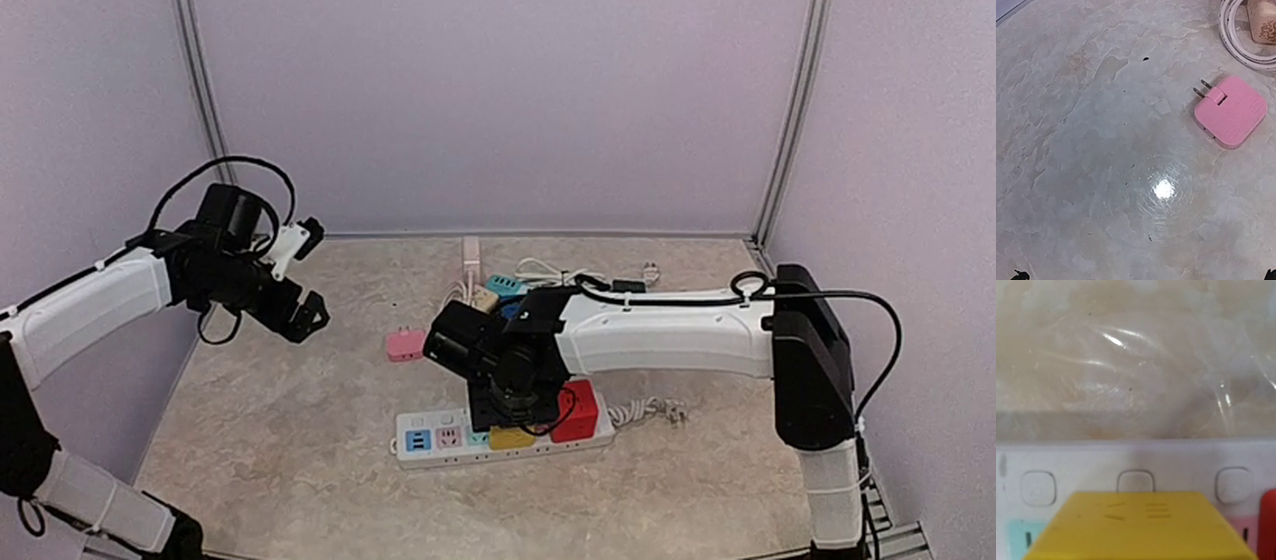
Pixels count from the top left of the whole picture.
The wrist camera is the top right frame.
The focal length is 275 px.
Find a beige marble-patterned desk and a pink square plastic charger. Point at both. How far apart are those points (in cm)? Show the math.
Beige marble-patterned desk: at (1089, 170), depth ≈ 27.9 cm
Pink square plastic charger: at (1233, 113), depth ≈ 25.2 cm
Gap across the image ≈ 15.3 cm
Depth gap = 27.9 - 25.2 = 2.7 cm
Distance = √(gap across the image² + depth gap²) = √(15.3² + 2.7²) = 15.5 cm
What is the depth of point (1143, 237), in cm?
25.7
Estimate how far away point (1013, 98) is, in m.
0.315
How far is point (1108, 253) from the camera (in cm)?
25.8
